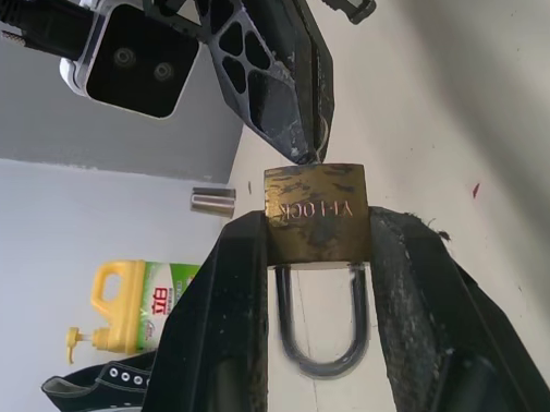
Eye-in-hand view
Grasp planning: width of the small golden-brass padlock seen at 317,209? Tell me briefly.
Maybe 22 mm.
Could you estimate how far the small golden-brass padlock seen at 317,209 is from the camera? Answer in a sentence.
The depth is 95 mm.
